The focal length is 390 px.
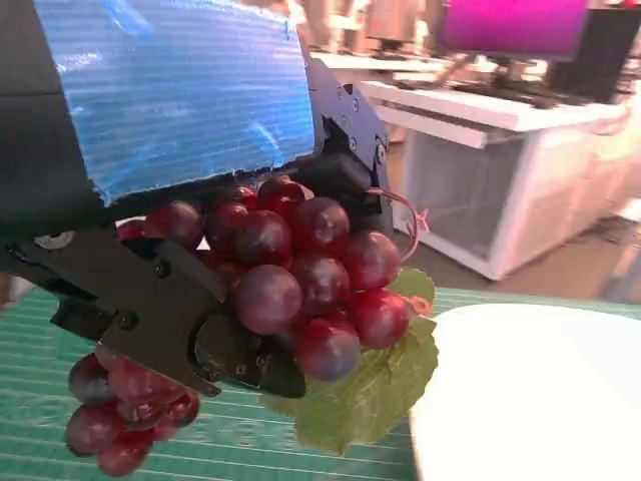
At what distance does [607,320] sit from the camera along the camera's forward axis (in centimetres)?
30.5

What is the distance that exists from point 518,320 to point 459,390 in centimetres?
8.0

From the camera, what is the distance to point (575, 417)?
0.879ft

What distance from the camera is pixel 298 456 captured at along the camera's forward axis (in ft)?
0.747

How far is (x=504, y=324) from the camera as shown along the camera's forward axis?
0.300 metres

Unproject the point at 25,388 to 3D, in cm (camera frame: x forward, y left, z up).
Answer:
(25.5, 19.2, -9.5)

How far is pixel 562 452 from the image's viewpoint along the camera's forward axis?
24.3 centimetres

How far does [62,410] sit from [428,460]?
223mm

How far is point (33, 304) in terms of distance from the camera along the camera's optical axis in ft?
1.076

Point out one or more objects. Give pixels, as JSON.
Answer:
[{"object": "green leaf", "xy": [372, 397]}]

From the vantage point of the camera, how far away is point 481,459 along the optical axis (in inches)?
9.17

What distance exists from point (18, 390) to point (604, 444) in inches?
14.97

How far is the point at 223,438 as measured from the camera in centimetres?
23.4

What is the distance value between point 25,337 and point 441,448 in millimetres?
306

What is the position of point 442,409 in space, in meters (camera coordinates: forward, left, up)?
(0.253, -0.080, -0.108)
